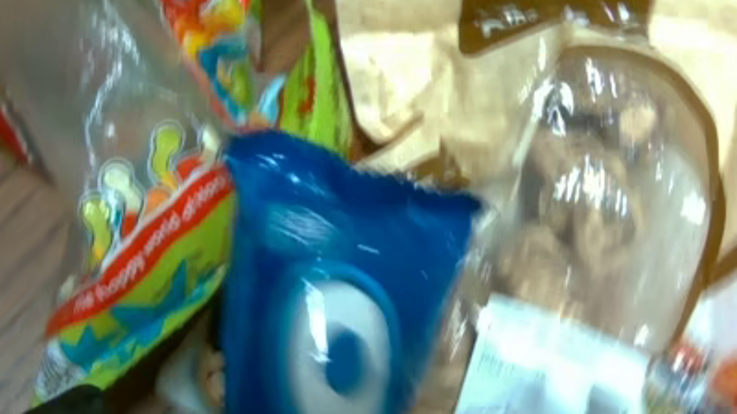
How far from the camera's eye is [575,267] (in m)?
0.169

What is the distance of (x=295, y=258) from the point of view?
0.395 feet

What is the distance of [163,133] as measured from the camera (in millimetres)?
140

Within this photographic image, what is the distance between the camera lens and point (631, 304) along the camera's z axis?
167 millimetres

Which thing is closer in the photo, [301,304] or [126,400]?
[301,304]

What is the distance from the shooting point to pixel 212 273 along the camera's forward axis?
5.84 inches

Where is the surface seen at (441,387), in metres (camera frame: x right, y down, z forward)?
(0.018, 0.045, 0.147)

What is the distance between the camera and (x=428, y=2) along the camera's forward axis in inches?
8.11

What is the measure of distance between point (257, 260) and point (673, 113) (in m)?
0.140

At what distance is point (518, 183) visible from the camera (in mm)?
179

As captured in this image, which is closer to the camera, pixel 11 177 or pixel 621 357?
pixel 621 357

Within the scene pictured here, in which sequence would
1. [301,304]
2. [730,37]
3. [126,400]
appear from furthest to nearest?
1. [730,37]
2. [126,400]
3. [301,304]

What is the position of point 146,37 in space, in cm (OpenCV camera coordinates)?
(-5.2, -4.0, 14.5)

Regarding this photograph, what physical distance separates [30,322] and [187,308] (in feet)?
0.194

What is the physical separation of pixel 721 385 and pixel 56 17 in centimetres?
19.7

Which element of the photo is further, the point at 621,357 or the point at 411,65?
the point at 411,65

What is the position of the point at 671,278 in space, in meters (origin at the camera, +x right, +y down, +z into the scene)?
(0.090, 0.021, 0.171)

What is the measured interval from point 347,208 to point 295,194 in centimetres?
1.1

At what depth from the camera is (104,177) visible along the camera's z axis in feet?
0.443

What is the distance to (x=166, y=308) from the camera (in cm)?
14.2

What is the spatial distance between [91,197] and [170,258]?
0.069ft

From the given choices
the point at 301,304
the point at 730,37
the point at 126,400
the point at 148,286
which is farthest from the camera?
the point at 730,37
